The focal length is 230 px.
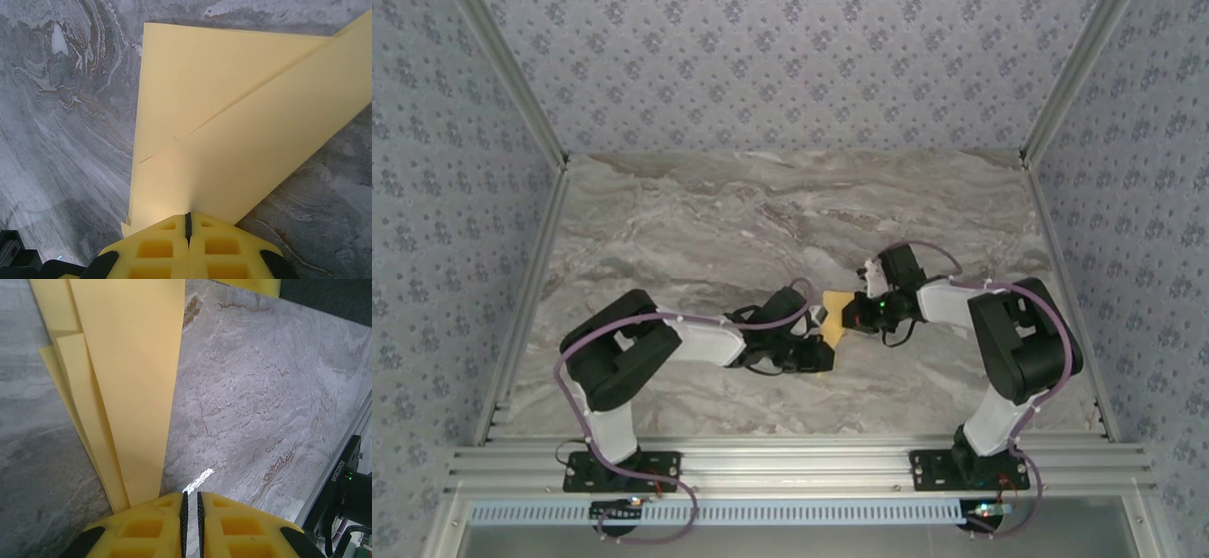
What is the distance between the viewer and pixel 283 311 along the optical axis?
133mm

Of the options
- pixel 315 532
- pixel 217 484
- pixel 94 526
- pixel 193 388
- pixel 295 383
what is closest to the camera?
pixel 94 526

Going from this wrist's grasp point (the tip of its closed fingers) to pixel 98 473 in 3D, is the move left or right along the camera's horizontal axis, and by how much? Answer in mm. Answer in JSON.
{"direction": "left", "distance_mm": 29}

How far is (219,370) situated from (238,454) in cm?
4.8

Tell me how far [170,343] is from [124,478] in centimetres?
4.9

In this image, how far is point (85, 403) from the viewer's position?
6.3 centimetres

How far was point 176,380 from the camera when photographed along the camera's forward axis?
0.278 ft

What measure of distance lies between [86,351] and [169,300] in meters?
0.03

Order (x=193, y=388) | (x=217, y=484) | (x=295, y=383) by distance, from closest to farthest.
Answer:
(x=193, y=388)
(x=217, y=484)
(x=295, y=383)

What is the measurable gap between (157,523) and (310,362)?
6.63 inches

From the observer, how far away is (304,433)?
0.19 meters

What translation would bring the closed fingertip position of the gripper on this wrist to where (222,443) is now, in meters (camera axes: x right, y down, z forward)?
(0.015, -0.023, 0.019)

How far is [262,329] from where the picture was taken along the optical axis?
12.1 centimetres

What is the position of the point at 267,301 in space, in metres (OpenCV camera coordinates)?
(0.041, -0.062, 0.119)

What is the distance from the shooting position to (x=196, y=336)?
88mm

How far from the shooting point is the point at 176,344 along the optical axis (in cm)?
8.2

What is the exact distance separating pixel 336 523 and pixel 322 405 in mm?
167

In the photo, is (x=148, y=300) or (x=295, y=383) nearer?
(x=148, y=300)

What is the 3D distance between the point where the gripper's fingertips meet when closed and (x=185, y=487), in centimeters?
0.8

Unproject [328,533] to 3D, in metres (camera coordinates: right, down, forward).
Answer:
(0.170, 0.139, 0.274)

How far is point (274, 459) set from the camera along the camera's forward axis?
158 mm

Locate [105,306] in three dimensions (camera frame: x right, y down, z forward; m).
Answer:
(-0.023, -0.031, 0.062)

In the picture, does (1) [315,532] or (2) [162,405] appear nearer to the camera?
(2) [162,405]

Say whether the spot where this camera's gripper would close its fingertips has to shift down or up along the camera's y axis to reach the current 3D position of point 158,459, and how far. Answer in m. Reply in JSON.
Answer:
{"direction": "up", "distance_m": 0.020}

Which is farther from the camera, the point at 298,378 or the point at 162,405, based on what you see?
the point at 298,378

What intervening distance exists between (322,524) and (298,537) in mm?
253

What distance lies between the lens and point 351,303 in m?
0.05
